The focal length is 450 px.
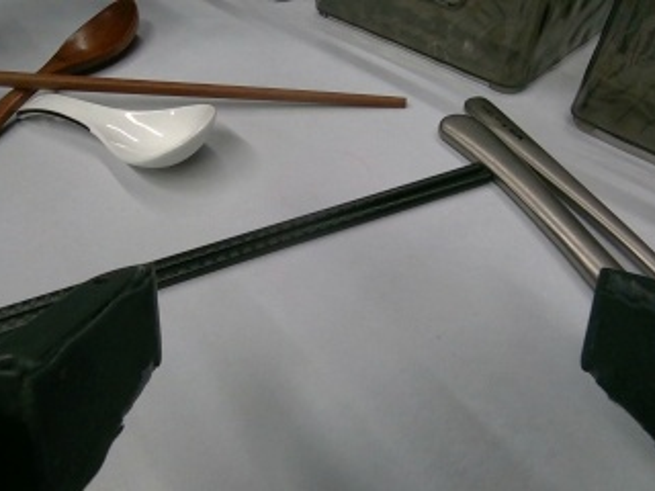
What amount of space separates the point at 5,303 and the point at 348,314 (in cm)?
12.8

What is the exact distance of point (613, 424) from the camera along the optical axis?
0.391 feet

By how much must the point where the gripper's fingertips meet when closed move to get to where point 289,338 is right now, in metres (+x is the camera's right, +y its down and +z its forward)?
(-0.020, 0.024, 0.032)

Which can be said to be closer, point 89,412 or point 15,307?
point 89,412

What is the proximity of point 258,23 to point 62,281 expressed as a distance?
0.20 meters

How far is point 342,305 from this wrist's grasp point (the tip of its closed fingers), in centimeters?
4.0

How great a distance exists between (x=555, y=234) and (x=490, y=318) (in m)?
0.04

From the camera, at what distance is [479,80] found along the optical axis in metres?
0.22

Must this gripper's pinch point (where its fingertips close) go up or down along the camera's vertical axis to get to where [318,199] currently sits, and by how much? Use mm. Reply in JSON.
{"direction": "up", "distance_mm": 25}

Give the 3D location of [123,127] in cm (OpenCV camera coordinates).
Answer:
(-9.5, -5.5, 20.7)

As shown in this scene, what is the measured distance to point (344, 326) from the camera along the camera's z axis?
0.14 meters

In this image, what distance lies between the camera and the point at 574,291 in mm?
145

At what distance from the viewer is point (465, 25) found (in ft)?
0.68

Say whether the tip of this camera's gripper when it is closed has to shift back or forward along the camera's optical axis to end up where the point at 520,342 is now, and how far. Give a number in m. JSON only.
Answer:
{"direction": "forward", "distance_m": 0.024}

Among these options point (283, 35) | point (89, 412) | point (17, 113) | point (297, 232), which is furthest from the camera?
point (283, 35)

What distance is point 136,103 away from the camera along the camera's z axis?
0.24 m

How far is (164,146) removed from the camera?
19.1 centimetres

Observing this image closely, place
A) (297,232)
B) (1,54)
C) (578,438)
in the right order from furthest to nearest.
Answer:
1. (1,54)
2. (297,232)
3. (578,438)

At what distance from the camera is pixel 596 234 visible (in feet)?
0.52

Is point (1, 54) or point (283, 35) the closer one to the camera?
point (283, 35)

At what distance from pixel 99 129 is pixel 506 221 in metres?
0.19

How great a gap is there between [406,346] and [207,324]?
6.6 cm

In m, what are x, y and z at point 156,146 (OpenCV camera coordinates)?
(-0.074, -0.043, 0.193)

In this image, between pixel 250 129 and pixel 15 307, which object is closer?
pixel 15 307

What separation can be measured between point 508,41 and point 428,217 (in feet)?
0.31

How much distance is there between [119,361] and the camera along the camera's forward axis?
0.221ft

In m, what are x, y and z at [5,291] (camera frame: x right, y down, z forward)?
(-0.123, 0.018, 0.168)
